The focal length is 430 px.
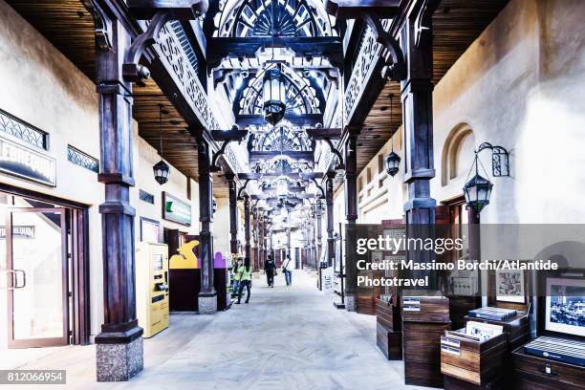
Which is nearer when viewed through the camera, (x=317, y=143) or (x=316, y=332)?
(x=316, y=332)

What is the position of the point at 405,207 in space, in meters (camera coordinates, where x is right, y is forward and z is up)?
(1.36, 5.20, -0.16)

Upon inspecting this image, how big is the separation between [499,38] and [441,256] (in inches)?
121

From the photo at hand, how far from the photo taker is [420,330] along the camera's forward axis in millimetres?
4719

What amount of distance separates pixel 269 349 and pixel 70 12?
538cm

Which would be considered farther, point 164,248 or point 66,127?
point 164,248

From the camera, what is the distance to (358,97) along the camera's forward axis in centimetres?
848

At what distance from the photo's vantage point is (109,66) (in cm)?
520

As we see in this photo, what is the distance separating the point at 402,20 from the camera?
5.45 m

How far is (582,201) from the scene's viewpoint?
4.34m

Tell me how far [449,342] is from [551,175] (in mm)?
2196

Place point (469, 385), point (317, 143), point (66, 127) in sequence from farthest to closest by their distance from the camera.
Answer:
point (317, 143), point (66, 127), point (469, 385)

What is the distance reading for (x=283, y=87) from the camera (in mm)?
8195

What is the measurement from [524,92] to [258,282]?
1996 centimetres

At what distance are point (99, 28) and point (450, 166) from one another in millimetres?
5956

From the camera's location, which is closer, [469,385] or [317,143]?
[469,385]

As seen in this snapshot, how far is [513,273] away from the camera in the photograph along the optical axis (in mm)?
4469

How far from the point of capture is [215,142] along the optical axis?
1167 centimetres

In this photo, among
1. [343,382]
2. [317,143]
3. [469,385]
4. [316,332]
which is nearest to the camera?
[469,385]

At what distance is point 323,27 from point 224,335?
30.7ft

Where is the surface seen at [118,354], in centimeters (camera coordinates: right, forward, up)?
(-203, 502, -185)

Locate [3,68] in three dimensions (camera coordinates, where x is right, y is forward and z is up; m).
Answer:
(-3.35, 5.00, 1.47)

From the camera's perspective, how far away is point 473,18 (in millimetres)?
5668
